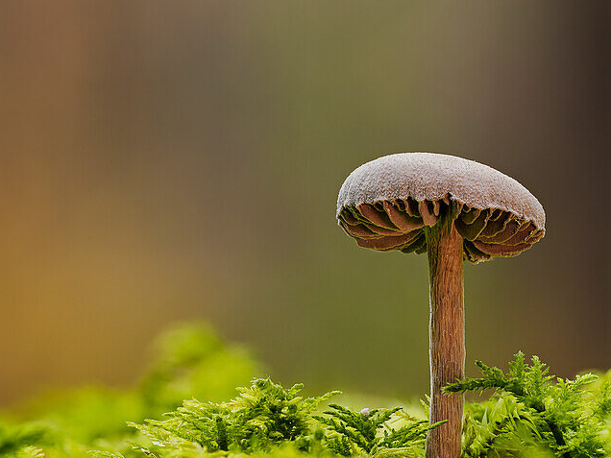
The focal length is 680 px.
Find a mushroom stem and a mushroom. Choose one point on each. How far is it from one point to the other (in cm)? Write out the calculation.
Mushroom stem: pixel (446, 338), depth ≈ 10.9 cm
Mushroom: pixel (449, 239), depth ≈ 11.0 cm
Gap in the image plane ≈ 1.6 cm
Depth gap = 11.0 − 10.9 = 0.1 cm
Total distance = √(gap in the image plane² + depth gap²) = √(1.6² + 0.1²) = 1.6 cm
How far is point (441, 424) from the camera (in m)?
0.10
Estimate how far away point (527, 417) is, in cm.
9.1
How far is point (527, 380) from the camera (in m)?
0.09
